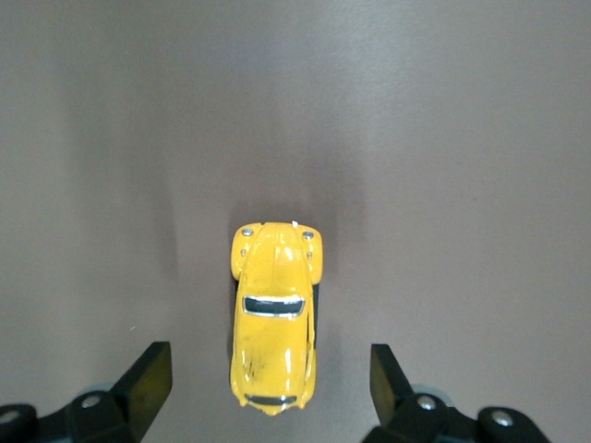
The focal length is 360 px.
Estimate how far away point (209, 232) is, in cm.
19.8
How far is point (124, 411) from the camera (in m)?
0.112
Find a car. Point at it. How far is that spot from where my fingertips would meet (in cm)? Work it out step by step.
Where the fingertips would meet: pixel (274, 352), depth ≈ 16.4 cm
Car: pixel (272, 318), depth ≈ 16.8 cm
Forward = object depth − fingertip depth = 16.8 − 16.4 = 0.4 cm
Right of the fingertips ≈ -0.1 cm
Down from the fingertips ≈ -1.5 cm
Distance = √(forward² + right² + down²) = √(0.4² + (-0.1)² + (-1.5)²) = 1.6 cm
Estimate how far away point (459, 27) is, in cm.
18.7
